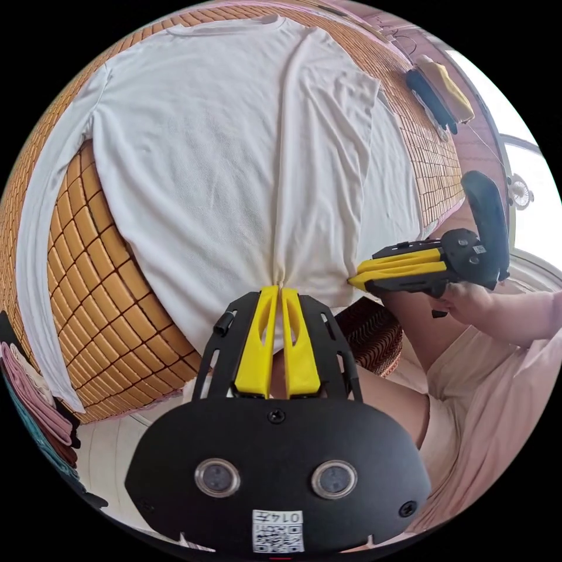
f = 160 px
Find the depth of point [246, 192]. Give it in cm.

about 14.8 cm

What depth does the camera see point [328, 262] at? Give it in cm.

about 20.6 cm

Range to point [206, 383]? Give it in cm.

about 6.1 cm

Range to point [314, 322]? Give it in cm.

about 9.0 cm

